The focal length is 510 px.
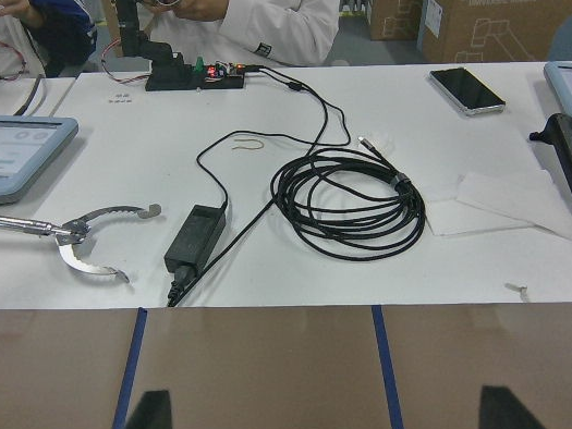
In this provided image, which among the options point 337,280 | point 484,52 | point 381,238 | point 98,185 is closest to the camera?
point 337,280

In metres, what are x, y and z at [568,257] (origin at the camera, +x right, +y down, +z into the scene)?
(0.362, 0.055, 0.650)

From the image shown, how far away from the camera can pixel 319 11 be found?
4.224ft

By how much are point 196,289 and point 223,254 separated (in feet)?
0.194

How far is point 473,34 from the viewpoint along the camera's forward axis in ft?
7.757

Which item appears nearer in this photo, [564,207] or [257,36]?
[564,207]

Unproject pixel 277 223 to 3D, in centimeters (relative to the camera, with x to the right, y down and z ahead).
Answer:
(-1.2, 1.3, 71.4)

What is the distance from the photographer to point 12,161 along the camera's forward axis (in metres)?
0.789

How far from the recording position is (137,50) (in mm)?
1005

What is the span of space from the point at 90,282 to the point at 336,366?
1.139 feet

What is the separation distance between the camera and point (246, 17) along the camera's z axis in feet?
3.906

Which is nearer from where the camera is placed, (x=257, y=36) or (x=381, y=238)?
(x=381, y=238)

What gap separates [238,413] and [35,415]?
0.176 m

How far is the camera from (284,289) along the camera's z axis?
2.057 ft

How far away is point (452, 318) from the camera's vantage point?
49.7 centimetres

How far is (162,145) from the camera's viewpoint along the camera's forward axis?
2.837 ft

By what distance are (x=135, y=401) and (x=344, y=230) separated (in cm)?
35.6

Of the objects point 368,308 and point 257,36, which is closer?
point 368,308

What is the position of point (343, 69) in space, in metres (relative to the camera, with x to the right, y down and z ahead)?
(0.120, -0.302, 1.053)

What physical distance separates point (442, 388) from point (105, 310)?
1.096 feet

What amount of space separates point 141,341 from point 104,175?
1.304 feet

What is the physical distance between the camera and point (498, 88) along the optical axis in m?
0.969

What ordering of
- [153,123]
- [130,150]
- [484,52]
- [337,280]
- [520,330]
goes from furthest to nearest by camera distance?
[484,52] > [153,123] > [130,150] > [337,280] > [520,330]
